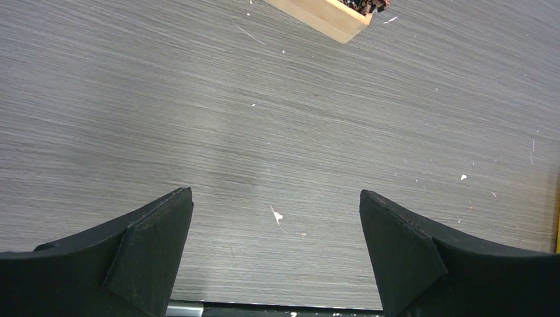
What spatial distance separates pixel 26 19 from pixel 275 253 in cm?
33.2

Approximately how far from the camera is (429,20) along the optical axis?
0.388 metres

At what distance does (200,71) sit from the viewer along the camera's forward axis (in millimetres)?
301

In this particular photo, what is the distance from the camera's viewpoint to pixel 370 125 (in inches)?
14.17

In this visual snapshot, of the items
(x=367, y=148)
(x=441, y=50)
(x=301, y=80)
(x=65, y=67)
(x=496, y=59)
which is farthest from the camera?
(x=496, y=59)

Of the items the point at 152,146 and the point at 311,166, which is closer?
the point at 152,146

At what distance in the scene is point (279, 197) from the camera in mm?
325

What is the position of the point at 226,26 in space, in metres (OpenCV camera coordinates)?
(-0.058, -0.145, 0.309)

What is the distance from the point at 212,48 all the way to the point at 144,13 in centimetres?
7.4

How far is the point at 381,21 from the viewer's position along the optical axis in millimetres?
366

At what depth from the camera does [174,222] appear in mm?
123

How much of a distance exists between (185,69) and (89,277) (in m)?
0.264

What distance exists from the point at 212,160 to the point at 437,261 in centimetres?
25.6

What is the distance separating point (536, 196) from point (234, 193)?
1.561ft

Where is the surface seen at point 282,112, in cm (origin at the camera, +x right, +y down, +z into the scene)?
(0.4, -5.5, 32.7)

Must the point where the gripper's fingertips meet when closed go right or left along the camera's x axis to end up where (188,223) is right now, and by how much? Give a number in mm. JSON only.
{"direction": "left", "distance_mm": 43}

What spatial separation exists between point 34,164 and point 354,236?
1.125ft

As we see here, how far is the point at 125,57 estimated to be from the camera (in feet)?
0.922

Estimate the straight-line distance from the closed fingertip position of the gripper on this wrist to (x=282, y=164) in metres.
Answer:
0.178

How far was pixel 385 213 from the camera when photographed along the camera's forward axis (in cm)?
11.3

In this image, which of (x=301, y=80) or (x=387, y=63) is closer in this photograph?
(x=301, y=80)

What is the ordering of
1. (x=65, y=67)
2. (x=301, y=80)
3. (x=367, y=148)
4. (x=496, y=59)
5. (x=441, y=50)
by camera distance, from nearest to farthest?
(x=65, y=67) < (x=301, y=80) < (x=367, y=148) < (x=441, y=50) < (x=496, y=59)

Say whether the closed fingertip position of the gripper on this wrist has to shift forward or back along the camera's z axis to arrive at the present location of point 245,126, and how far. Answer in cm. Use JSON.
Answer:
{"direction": "forward", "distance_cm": 16.5}

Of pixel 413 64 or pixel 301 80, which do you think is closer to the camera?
pixel 301 80

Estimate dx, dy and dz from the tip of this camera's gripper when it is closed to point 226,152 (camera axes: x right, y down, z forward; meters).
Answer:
(-0.055, -0.027, 0.159)

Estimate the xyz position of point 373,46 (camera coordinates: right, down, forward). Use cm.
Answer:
(12.0, -14.5, 36.2)

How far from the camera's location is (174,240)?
0.124 m
